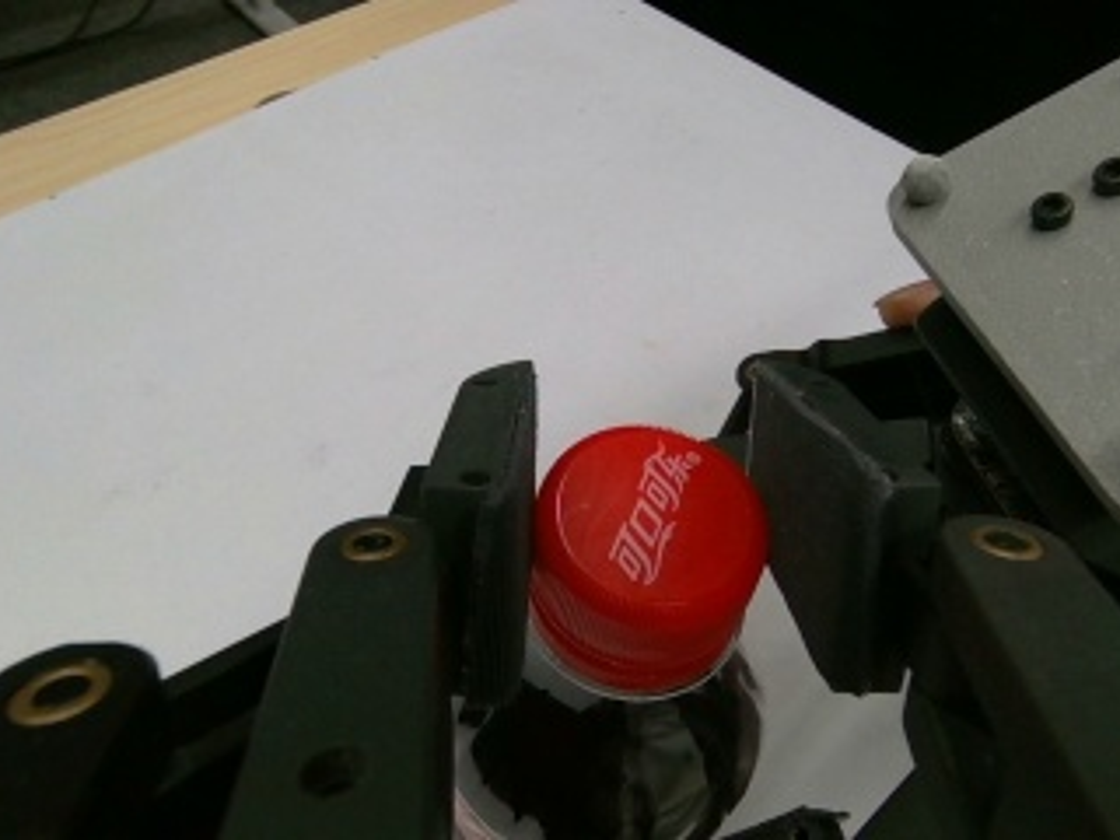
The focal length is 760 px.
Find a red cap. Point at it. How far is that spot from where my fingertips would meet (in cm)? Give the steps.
Where the fingertips would meet: at (660, 463), depth ≈ 11.2 cm
Red cap: at (645, 547), depth ≈ 8.7 cm
Forward = object depth - fingertip depth = 8.7 - 11.2 = -2.5 cm
Right of the fingertips ≈ -0.4 cm
Down from the fingertips ≈ 0.8 cm
Straight-line distance = √(forward² + right² + down²) = √((-2.5)² + (-0.4)² + 0.8²) = 2.7 cm
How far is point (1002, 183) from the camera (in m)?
0.097
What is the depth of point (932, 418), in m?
0.151
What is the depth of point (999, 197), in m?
0.096
